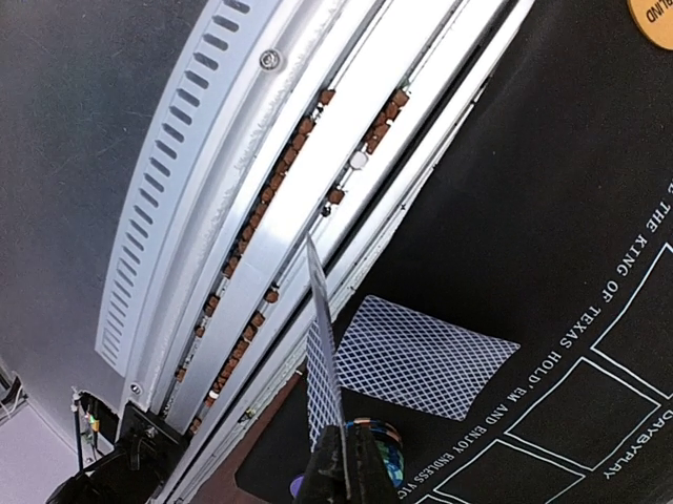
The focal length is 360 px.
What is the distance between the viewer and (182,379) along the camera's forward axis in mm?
245

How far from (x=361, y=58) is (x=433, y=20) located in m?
0.04

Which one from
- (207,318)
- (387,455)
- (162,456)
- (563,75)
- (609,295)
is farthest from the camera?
(162,456)

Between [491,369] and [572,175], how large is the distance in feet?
0.33

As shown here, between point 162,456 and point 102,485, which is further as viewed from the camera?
point 162,456

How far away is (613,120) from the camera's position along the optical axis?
0.12 metres

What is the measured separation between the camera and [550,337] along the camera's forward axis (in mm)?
161

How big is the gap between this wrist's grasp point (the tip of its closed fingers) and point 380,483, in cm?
3.1

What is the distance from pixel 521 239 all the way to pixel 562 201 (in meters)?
0.03

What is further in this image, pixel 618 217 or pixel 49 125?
pixel 49 125

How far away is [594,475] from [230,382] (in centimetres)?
28.3

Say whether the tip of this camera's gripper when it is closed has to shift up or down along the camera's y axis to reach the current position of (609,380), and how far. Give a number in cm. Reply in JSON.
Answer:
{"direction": "down", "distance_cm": 2.3}

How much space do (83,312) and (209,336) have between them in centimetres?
13.4

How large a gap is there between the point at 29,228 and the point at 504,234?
0.36 meters

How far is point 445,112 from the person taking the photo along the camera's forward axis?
0.15 m

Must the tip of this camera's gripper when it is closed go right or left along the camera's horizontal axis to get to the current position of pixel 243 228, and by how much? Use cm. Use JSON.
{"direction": "left", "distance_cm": 5.6}

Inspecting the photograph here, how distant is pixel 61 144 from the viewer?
196 mm

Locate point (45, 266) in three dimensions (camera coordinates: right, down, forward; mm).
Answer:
(-263, 15, 242)

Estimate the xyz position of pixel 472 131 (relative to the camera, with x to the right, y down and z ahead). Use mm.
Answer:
(54, -49, 136)

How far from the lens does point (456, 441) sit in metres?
0.20

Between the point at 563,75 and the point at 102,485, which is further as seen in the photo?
the point at 102,485

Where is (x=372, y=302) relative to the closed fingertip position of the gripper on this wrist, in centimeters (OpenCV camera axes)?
(1.3, -3.0, 7.2)

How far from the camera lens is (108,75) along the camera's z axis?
0.560ft

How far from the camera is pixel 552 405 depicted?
174 mm

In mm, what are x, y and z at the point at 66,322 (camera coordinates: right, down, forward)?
(-255, 68, 259)

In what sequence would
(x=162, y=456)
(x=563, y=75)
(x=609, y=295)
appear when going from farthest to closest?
(x=162, y=456) → (x=609, y=295) → (x=563, y=75)

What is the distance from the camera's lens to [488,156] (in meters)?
0.14
